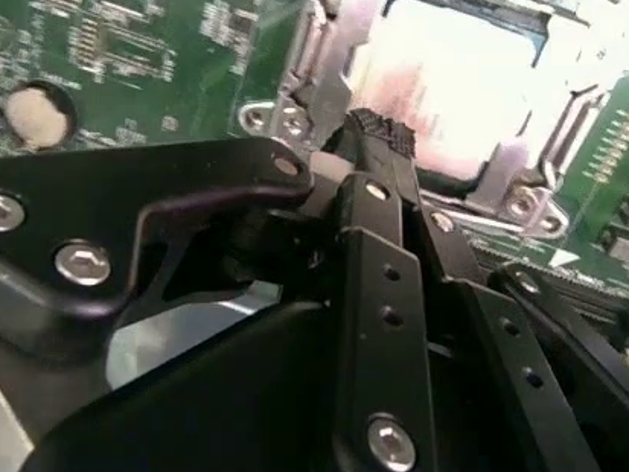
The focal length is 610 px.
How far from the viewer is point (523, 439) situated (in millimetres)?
74

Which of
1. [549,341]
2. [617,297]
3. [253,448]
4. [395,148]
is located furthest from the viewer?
[617,297]

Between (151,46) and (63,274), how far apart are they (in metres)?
0.12

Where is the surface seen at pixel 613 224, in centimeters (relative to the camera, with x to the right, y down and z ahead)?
(8.8, -0.3, 17.5)

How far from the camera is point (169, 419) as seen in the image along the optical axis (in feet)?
0.21

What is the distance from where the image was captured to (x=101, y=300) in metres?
0.07

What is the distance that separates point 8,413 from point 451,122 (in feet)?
0.42

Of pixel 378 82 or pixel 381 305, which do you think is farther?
pixel 378 82

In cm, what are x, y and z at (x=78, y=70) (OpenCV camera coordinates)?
(-7.3, -5.1, 18.3)

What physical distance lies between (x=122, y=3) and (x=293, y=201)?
0.334 feet

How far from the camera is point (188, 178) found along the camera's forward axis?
93 mm

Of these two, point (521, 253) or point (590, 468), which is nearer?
point (590, 468)

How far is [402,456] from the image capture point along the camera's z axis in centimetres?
6.4

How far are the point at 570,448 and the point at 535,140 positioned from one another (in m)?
0.10

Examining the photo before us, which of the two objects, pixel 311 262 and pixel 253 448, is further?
pixel 311 262

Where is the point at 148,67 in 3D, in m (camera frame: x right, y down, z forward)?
(-0.050, -0.050, 0.178)

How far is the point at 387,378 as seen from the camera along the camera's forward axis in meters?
0.07

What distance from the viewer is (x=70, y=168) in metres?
0.08

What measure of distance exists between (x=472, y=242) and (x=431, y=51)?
64 millimetres

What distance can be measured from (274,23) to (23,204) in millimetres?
109

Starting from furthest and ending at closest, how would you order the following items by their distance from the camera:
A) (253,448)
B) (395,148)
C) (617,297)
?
(617,297) > (395,148) > (253,448)

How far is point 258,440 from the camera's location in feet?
0.22

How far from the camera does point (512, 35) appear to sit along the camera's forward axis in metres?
0.15
